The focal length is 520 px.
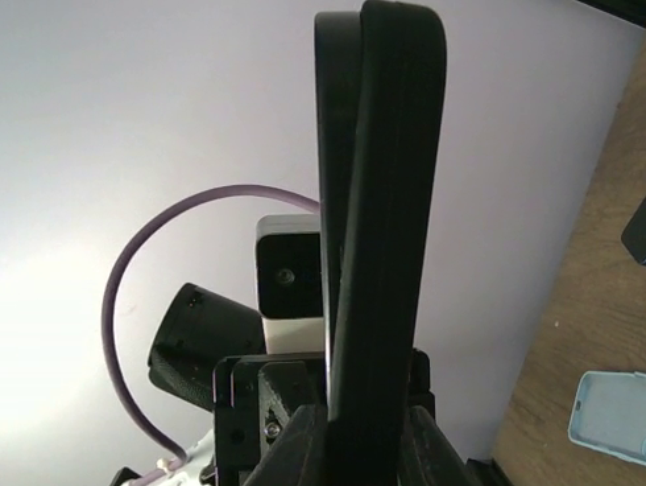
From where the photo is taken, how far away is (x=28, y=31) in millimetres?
768

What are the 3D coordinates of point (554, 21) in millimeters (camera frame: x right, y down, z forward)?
(350, -334, 758)

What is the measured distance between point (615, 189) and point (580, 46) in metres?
0.27

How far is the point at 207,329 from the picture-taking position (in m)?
0.30

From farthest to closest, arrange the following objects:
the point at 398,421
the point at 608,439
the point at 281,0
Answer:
the point at 281,0
the point at 608,439
the point at 398,421

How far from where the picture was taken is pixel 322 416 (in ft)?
0.28

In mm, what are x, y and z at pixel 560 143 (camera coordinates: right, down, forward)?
(363, -152, 763)

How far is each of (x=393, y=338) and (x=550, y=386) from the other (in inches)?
24.49

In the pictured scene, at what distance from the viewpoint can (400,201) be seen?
0.07m

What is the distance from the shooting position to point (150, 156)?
2.524 feet

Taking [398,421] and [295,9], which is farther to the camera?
[295,9]

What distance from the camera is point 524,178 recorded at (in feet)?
2.51

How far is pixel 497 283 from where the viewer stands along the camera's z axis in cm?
77.0

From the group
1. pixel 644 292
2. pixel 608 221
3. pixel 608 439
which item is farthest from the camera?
pixel 608 221

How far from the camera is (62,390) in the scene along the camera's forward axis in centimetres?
78.7

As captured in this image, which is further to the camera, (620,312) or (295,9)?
(295,9)

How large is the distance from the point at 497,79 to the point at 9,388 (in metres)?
0.87

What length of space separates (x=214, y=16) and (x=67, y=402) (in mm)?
612

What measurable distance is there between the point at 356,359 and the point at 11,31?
0.89m

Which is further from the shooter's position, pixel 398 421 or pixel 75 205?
pixel 75 205

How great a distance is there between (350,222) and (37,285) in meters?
0.83

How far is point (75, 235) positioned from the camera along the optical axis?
0.78 metres

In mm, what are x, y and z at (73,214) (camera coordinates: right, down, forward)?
(-365, -42, 774)
